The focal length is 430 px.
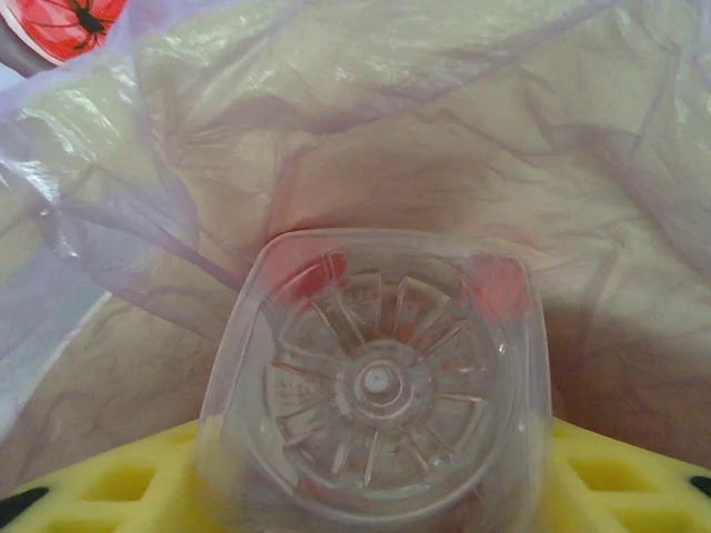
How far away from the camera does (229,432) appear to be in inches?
2.73

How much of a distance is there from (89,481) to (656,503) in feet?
0.27

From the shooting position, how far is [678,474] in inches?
2.49

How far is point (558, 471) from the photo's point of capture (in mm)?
65

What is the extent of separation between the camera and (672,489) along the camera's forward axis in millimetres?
60

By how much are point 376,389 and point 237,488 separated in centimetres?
2.7

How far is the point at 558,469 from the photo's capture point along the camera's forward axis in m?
0.07

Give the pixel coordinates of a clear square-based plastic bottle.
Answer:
[378,378]

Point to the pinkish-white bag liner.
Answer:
(467, 133)

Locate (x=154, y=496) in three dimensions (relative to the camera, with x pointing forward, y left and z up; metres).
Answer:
(0.062, 0.029, -0.033)

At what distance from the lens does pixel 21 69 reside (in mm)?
213

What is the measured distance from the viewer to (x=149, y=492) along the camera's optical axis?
63 mm

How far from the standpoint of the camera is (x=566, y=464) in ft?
0.22

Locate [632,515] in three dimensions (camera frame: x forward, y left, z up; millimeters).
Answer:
(57, -36, -33)
